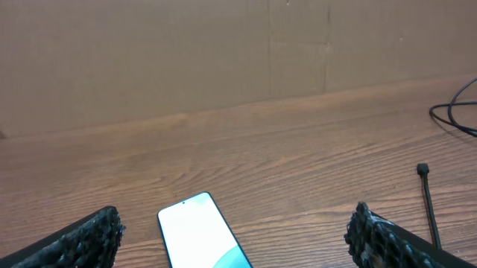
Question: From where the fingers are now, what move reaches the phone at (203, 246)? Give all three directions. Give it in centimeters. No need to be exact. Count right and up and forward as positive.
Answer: [-4, -16, 12]

